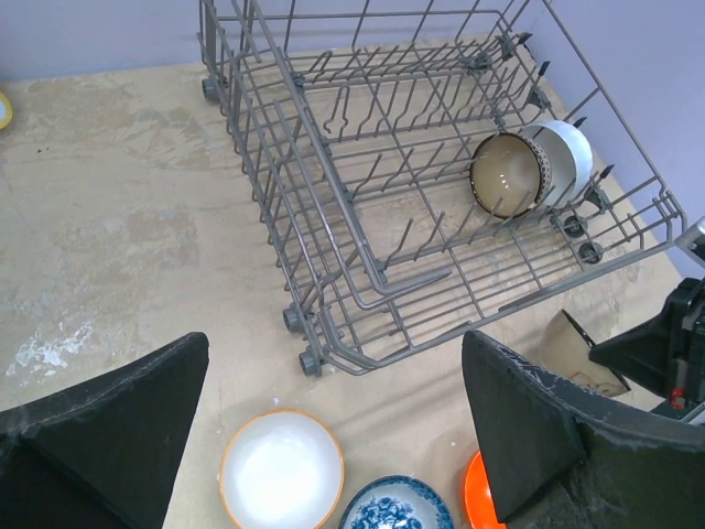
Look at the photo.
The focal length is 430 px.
Prompt: Which side of the fingers is the white bowl at column 282, row 473 on, and how far over?
[A] right: 6.7 centimeters
[B] left: 6.7 centimeters
Response: [B] left: 6.7 centimeters

Prompt: Operator check: the blue-and-white bowl at column 394, row 501 left or right of TCP?
[A] right
[B] left
Response: [A] right

Prompt: How far must you still advance to be level with the white bowl at column 282, row 473?
[A] 5.4 centimeters
[B] 2.9 centimeters
Response: [A] 5.4 centimeters

Prompt: What's the approach distance from the fingertips to the blue-and-white bowl at column 394, row 501?
[A] 1.0 centimeters
[B] 2.4 centimeters
[C] 1.6 centimeters
[D] 3.6 centimeters
Response: [D] 3.6 centimeters

